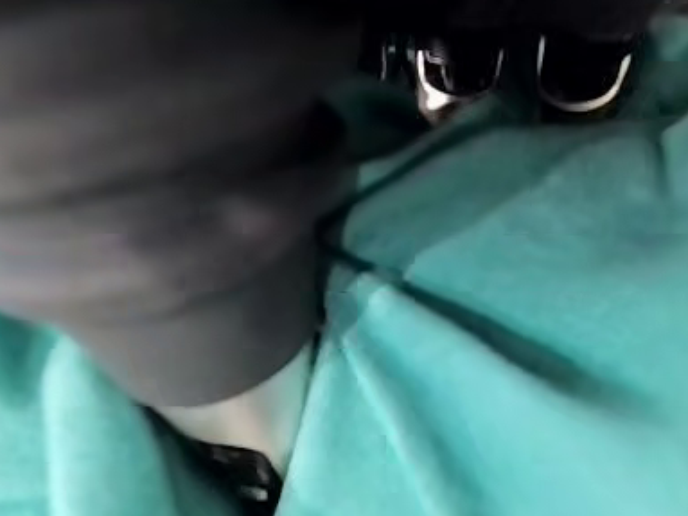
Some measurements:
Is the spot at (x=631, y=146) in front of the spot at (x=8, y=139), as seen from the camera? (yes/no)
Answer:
No
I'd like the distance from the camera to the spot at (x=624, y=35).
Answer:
Around 10.4 cm
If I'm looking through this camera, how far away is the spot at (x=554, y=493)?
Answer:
Around 8.1 cm
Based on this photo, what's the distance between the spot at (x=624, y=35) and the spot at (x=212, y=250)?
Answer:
Around 8.5 cm
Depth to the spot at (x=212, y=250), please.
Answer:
Around 7.5 cm
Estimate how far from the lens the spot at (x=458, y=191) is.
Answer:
Around 8.8 cm
